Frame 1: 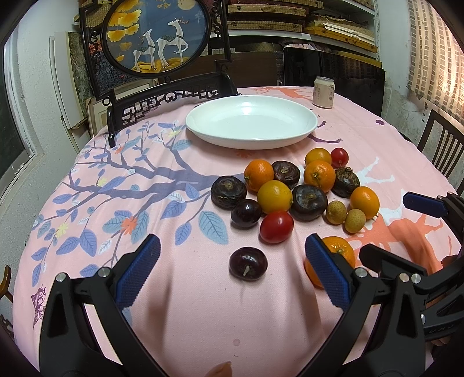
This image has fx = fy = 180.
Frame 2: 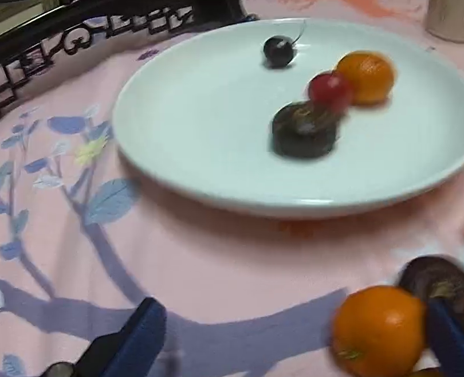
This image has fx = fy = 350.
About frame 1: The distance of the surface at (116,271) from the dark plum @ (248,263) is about nine centimetres.
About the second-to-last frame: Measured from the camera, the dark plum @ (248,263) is thirteen centimetres away.
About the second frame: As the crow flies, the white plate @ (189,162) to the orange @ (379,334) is fifteen centimetres.
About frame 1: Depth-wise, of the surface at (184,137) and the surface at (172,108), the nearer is the surface at (184,137).
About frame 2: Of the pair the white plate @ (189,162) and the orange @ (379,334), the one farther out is the white plate.
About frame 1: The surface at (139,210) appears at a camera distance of twenty centimetres.
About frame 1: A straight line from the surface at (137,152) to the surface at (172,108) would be twenty-four centimetres long.
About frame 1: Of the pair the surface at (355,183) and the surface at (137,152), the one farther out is the surface at (137,152).
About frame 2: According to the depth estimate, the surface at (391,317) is ten centimetres from the camera.
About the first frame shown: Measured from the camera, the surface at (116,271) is seven centimetres away.
